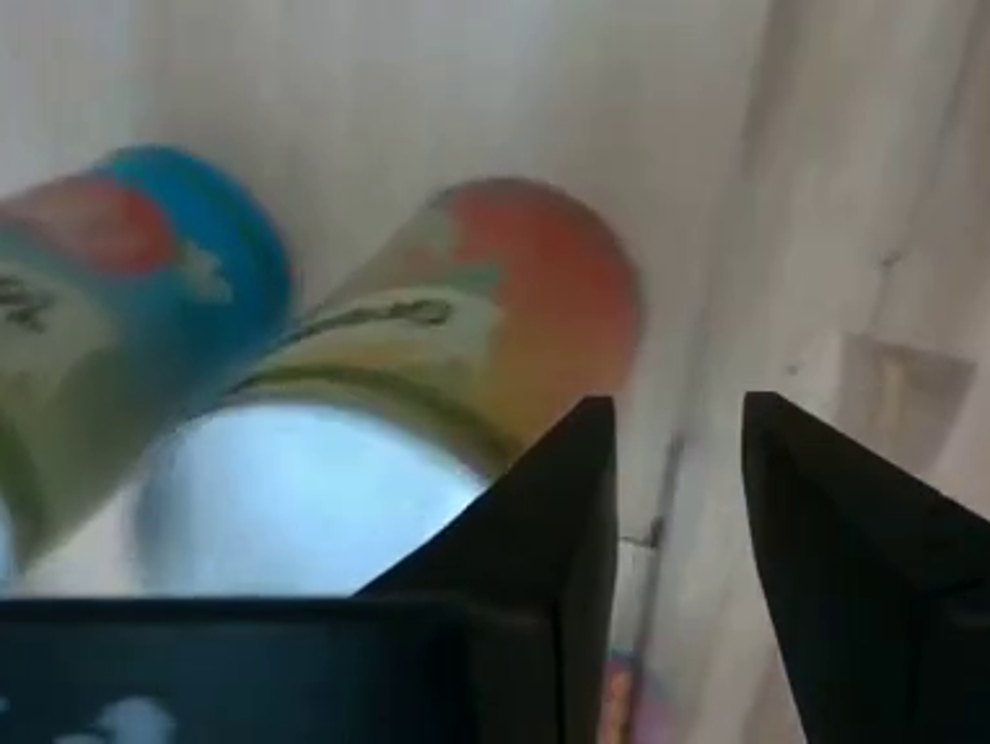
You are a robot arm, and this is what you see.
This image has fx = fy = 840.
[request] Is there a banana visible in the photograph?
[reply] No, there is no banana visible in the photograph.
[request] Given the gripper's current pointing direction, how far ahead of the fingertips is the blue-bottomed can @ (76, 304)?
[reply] 5.0 cm
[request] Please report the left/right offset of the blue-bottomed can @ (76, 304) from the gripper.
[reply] Left: 10.9 cm
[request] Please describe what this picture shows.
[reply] Two cylindrical containers with colourful labels rest on a pale wooden surface, with a dark gripper in the foreground.
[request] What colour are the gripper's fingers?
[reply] Black
